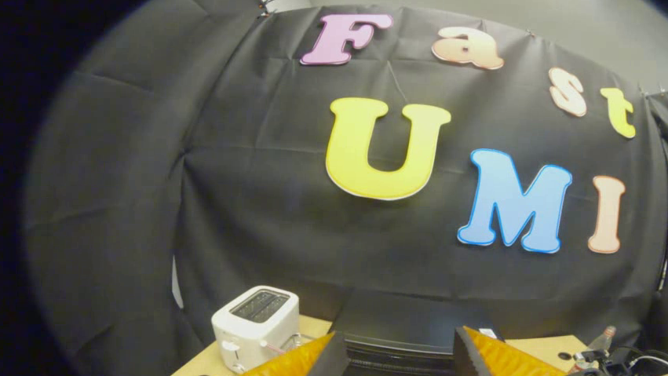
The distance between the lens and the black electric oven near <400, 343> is 34 cm.
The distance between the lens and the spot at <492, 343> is 8 cm.
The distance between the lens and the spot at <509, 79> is 62 cm.
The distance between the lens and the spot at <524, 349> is 45 cm.
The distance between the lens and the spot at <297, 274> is 74 cm.
